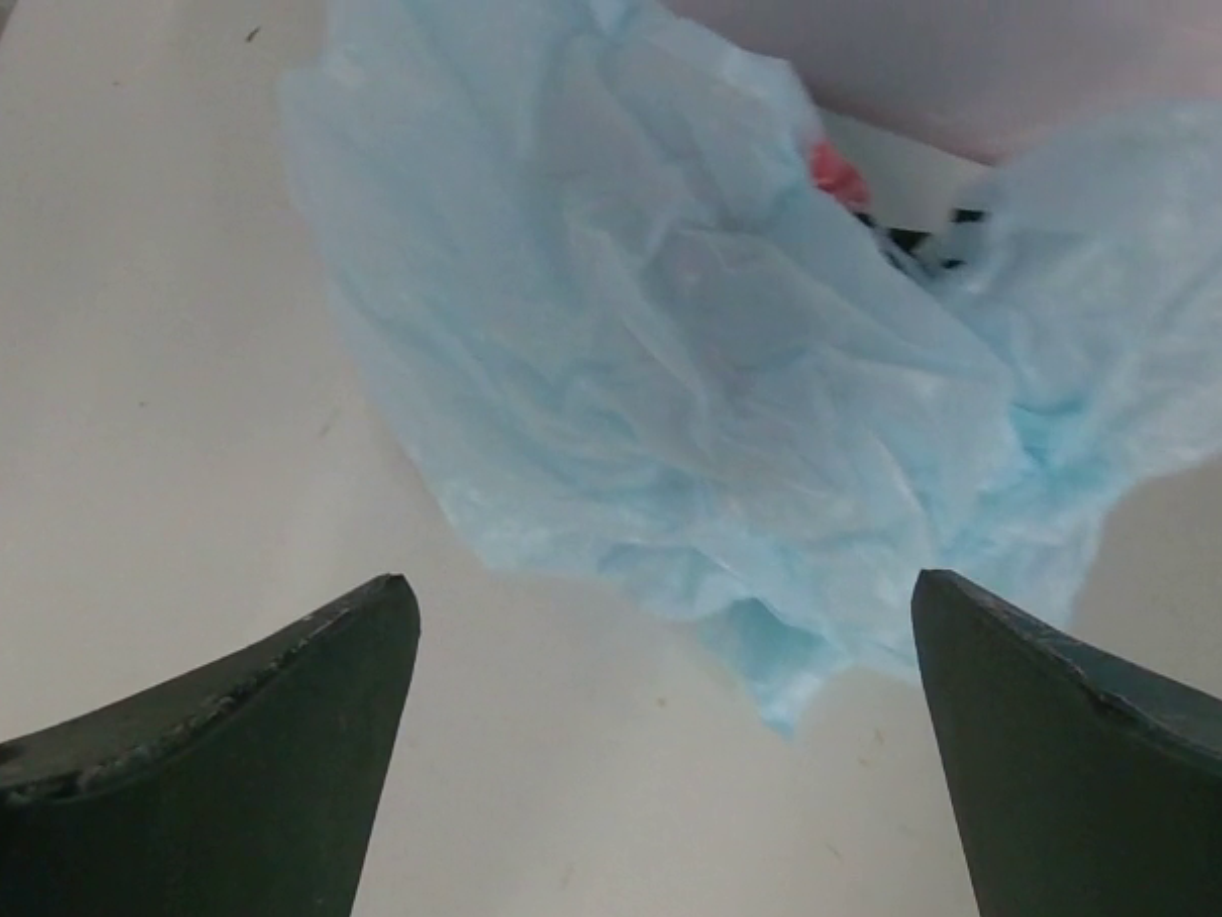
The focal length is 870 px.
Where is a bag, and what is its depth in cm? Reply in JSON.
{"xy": [738, 423], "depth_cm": 18.9}
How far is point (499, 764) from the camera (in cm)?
29.3
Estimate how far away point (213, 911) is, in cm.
8.5
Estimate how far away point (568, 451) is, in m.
0.205
